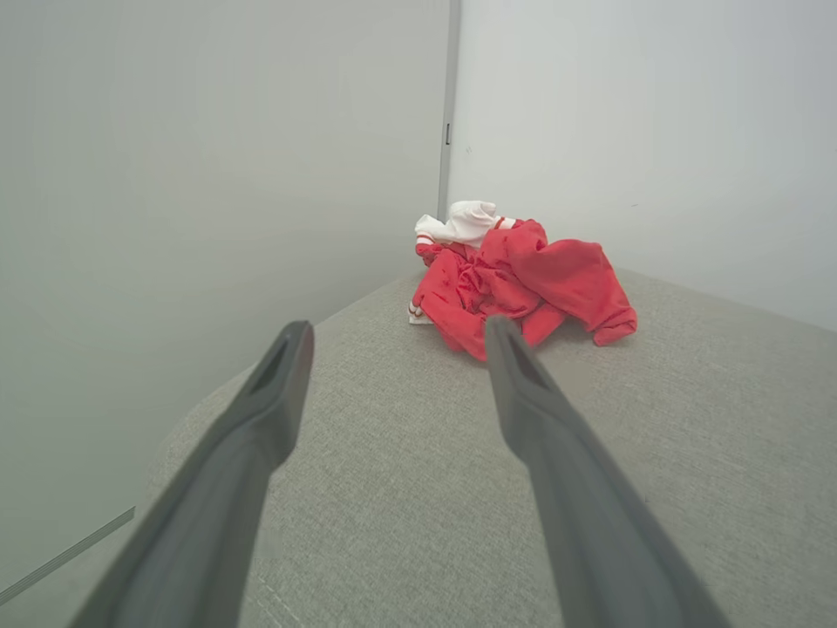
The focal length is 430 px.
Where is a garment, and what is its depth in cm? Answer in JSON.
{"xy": [518, 278], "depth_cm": 34.0}
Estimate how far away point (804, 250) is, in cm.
55.5
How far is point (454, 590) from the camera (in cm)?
20.3
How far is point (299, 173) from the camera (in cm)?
56.5
